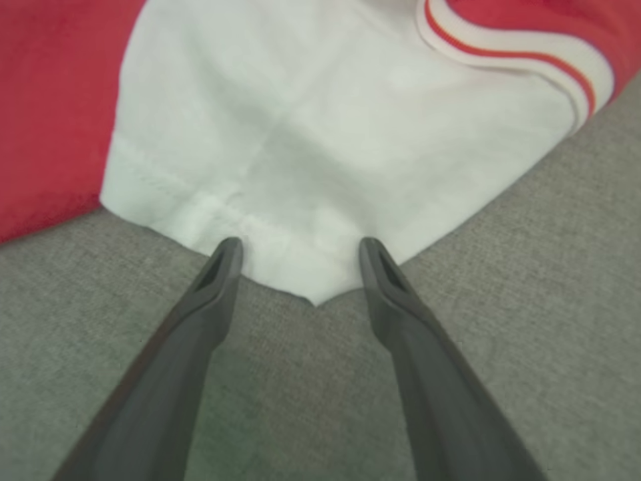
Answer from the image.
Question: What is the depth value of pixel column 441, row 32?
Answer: 10.3 cm.

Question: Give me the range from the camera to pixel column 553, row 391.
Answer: 9.0 cm.

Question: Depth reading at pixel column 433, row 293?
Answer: 9.4 cm.

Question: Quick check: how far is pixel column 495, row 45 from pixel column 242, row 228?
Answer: 9.4 cm.

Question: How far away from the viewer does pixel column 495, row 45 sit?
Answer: 9.9 cm.

